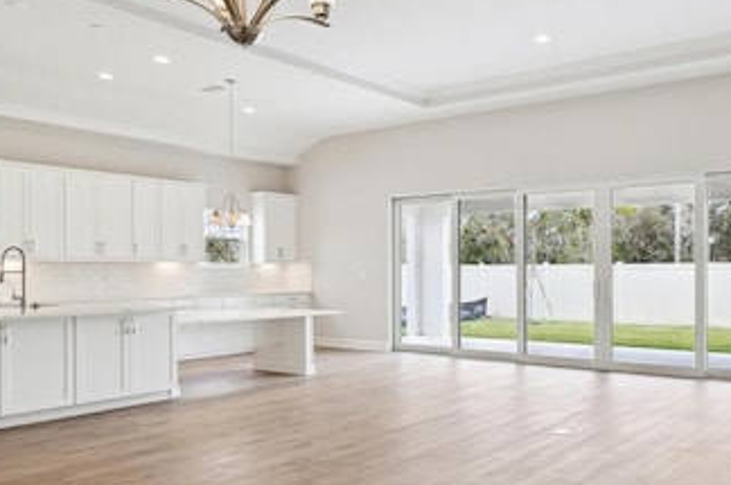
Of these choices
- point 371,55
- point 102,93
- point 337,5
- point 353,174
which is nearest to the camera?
point 337,5

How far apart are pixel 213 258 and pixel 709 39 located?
7.47m

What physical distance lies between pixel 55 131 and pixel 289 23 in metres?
4.27

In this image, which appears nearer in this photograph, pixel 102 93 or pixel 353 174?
pixel 102 93

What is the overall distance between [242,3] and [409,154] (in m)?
6.34

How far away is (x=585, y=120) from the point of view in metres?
7.80

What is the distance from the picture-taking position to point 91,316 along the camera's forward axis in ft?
19.8

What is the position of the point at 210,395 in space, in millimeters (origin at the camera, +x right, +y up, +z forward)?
(-1436, -1511, 6792)

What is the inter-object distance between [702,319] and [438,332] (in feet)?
13.1

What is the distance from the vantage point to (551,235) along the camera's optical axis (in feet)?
27.1

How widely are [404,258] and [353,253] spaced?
90cm

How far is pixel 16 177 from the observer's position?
8.46 meters

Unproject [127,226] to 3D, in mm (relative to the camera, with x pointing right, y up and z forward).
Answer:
(-2968, 177, 9370)

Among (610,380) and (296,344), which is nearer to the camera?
(610,380)

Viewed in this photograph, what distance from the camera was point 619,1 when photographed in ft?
17.4

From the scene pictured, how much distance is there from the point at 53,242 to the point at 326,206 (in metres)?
3.82

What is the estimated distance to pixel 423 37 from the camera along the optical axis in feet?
21.2

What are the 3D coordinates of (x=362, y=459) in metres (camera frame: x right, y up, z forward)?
(0.00, -1.39, 4.25)

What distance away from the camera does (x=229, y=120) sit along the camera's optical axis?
9820 mm

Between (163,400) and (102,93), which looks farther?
(102,93)

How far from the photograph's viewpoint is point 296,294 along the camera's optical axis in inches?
439

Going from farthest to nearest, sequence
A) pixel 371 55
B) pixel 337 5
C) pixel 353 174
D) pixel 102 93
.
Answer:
pixel 353 174 → pixel 102 93 → pixel 371 55 → pixel 337 5

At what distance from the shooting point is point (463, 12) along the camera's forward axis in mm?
5771
